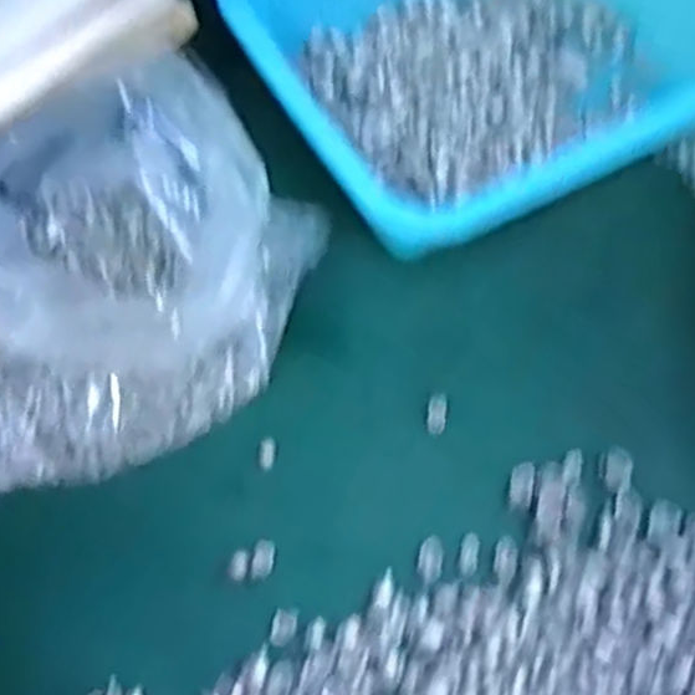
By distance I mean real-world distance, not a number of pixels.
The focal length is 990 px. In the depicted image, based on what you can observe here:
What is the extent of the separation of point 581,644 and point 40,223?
0.295 metres

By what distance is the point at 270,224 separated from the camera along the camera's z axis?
1.568ft

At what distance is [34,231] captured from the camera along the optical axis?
0.442 meters

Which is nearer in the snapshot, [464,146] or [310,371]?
[310,371]

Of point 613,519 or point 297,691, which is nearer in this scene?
point 297,691

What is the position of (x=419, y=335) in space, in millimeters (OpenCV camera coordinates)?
(35, -6, 477)

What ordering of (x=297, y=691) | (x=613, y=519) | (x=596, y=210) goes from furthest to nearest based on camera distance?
1. (x=596, y=210)
2. (x=613, y=519)
3. (x=297, y=691)

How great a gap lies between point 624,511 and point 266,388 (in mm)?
167

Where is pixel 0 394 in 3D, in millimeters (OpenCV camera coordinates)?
(-152, 20, 433)

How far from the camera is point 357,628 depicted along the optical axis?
41.5 cm

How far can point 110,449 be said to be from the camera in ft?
1.428

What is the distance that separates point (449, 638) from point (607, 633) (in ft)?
0.215

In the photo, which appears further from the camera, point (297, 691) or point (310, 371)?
point (310, 371)

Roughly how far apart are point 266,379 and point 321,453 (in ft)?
0.138

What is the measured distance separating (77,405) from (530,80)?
0.986 ft

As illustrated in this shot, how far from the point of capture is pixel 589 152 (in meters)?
0.470

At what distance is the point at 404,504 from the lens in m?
0.440

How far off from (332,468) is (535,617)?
0.104 m

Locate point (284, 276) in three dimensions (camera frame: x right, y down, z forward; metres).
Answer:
(-0.031, -0.034, 0.473)

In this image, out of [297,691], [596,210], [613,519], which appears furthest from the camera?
[596,210]

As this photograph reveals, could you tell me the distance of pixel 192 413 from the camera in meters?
0.441

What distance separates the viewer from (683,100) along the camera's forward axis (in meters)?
0.474

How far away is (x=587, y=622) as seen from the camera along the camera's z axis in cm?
42.4
